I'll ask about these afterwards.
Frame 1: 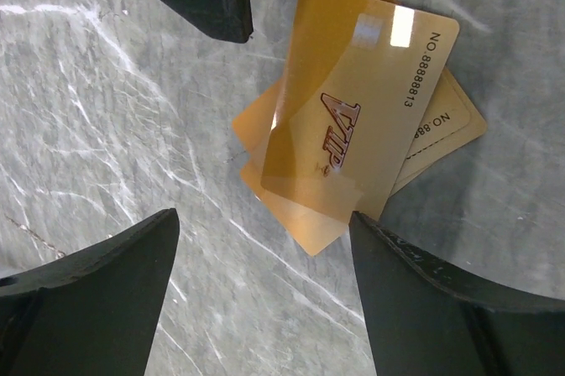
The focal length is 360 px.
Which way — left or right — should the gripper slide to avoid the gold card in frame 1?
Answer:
Left
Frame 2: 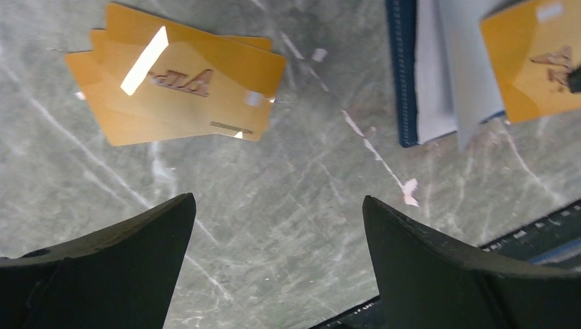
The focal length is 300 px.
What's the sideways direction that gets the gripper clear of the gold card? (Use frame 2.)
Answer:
Right
